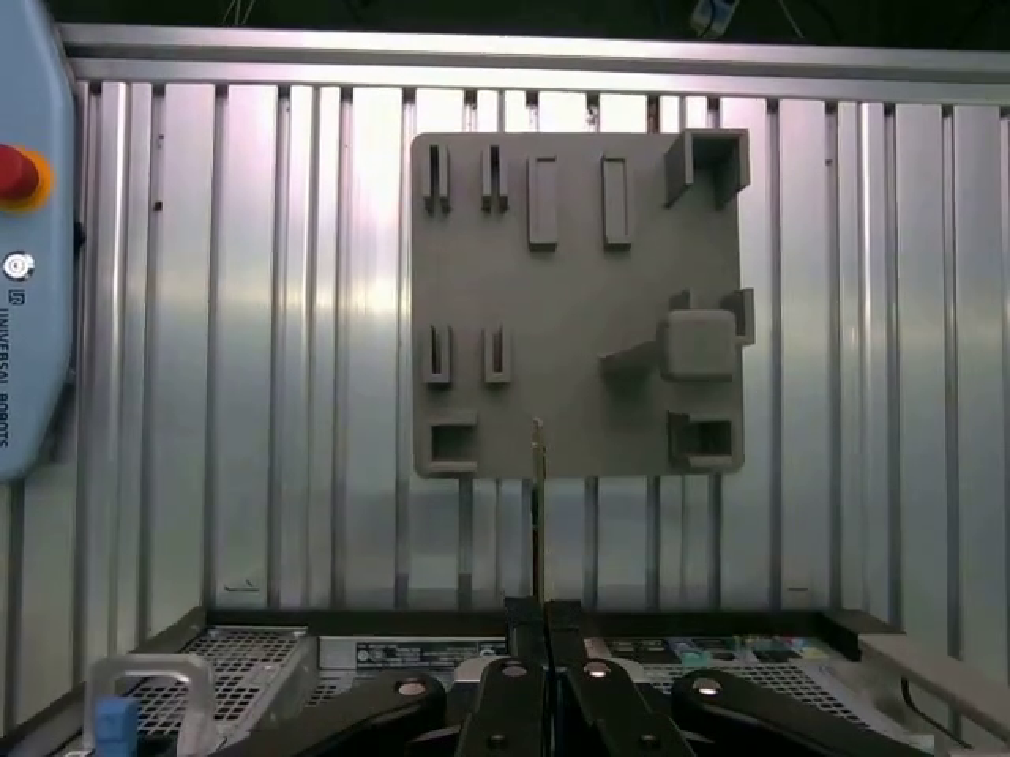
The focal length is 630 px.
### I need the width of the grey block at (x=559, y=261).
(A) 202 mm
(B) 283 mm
A

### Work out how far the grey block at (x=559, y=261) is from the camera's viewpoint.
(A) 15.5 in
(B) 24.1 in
A

